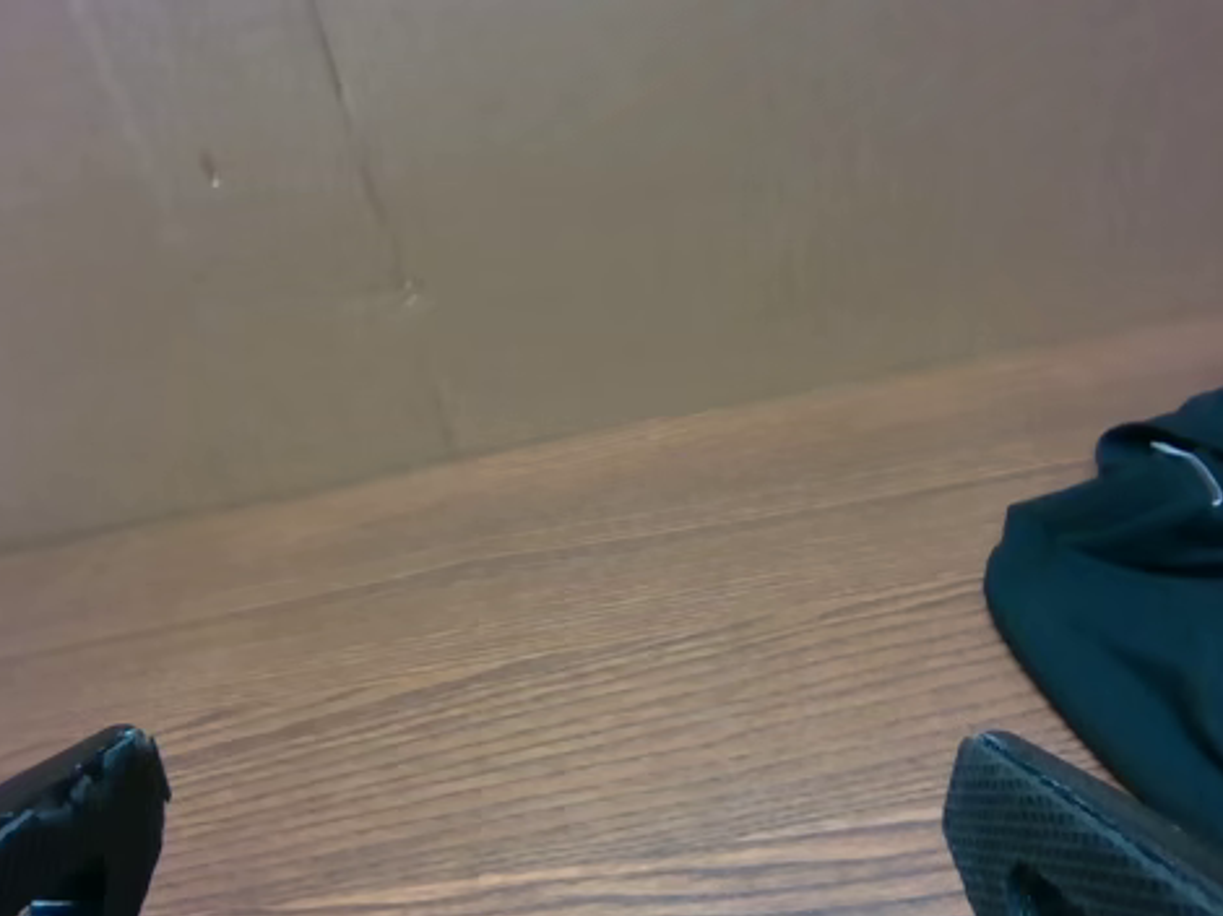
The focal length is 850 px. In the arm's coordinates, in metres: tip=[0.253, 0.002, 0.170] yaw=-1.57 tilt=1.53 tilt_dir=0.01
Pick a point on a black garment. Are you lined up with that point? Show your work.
Black garment: pixel (1195, 615)
Going straight down, the gripper lands: below the image
Offset right in the image ≈ 0.211 m
Offset up in the image ≈ 0.191 m
Image right, in the arm's axes = (cos(yaw), sin(yaw)) = (cos(-1.57), sin(-1.57)) = (0.001, -1.000)
Image up, in the arm's axes = (-sin(yaw), cos(yaw)) = (1.000, 0.001)
Move = offset right × image right + offset up × image up = 0.211 × (0.001, -1.000) + 0.191 × (1.000, 0.001) = (0.191, -0.211) m
Goal = tip + move = (0.253, 0.002) + (0.191, -0.211) = (0.444, -0.209) m
Length of the move = √(0.191² + (-0.211)²) = 0.285 m
Lined up (within 0.02 m)? 0.285 ≥ 0.02, so no
